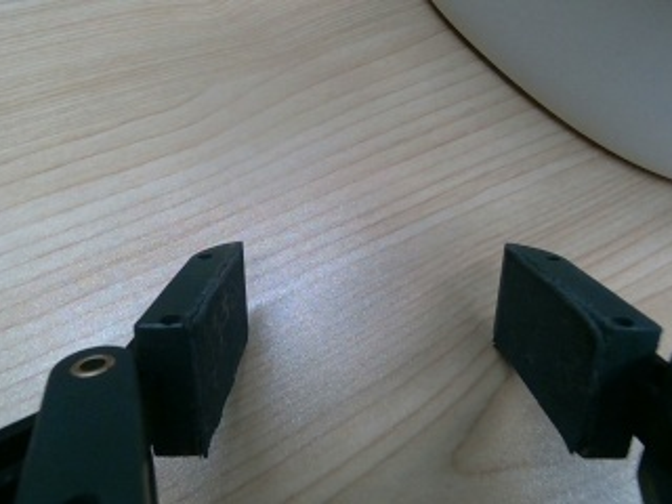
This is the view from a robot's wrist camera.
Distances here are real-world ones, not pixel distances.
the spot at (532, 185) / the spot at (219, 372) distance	10 centimetres
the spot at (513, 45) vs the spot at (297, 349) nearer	the spot at (297, 349)
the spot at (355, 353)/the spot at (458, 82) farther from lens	the spot at (458, 82)
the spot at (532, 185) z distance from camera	13 centimetres
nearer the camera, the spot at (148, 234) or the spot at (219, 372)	the spot at (219, 372)
